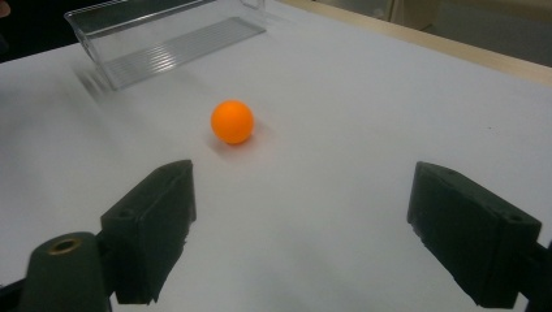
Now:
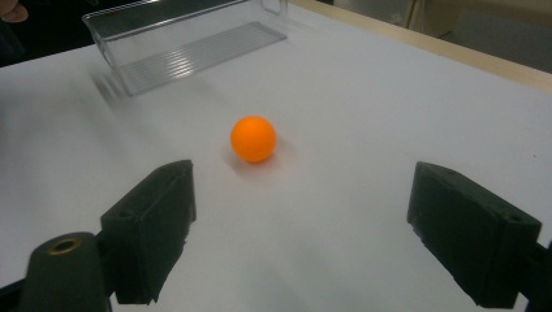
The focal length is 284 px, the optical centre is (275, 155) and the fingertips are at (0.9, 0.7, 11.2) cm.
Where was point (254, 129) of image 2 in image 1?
[233, 113]
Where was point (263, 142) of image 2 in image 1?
[242, 125]
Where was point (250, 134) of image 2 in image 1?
[230, 118]
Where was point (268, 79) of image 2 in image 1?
[248, 70]
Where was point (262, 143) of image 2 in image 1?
[241, 126]
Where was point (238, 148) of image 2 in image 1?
[219, 131]
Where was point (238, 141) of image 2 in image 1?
[219, 124]
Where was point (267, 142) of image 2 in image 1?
[246, 125]
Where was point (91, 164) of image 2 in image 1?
[81, 154]
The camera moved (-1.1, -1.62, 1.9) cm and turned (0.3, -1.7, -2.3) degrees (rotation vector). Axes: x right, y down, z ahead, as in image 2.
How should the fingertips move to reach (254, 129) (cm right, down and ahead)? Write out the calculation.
Match in image 1: (233, 113)
Lens distortion: small
Without the rotation = (233, 113) rotated by (-0.3, 1.7, 2.3) degrees = (243, 113)
Shift in y = 113 − 129 = -16 px
Pixels from centre = 113 − 155 = -42 px
Depth = (focal length × move down − pixels from centre × move ahead) / shift = (284 × (-1.62) − (-42) × 1.9) / (-16) = (-460.08 − (-79.8)) / (-16) = -380.28 / (-16) = 23.8 cm
Right of the camera = (x − centre x) × depth / focal length = (254 − 275) × 23.8 / 284 = -1.8 cm
Down from the camera = (y − centre y) × depth / focal length = (129 − 155) × 23.8 / 284 = -2.2 cm
From the fingertips = (right, down, depth) − fingertips = (-1.8, -2.2, 23.8) − (0.9, 0.7, 11.2) = (-2.7, -2.9, 12.6) cm
Would closing now pinch that exact spot? no
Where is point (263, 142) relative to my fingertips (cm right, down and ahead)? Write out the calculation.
Match in image 1: (242, 125)
Lens distortion: small
Without the rotation = (242, 125) rotated by (-0.3, 1.7, 2.3) degrees = (252, 125)
Shift in y = 125 − 142 = -17 px
Pixels from centre = 125 − 155 = -30 px
Depth = (focal length × move down − pixels from centre × move ahead) / shift = (284 × (-1.62) − (-30) × 1.9) / (-17) = (-460.08 − (-57)) / (-17) = -403.08 / (-17) = 23.7 cm
Right of the camera = (x − centre x) × depth / focal length = (263 − 275) × 23.7 / 284 = -1.0 cm
Down from the camera = (y − centre y) × depth / focal length = (142 − 155) × 23.7 / 284 = -1.1 cm
From the fingertips = (right, down, depth) − fingertips = (-1.0, -1.1, 23.7) − (0.9, 0.7, 11.2) = (-1.9, -1.8, 12.5) cm
Would closing now pinch that exact spot? no
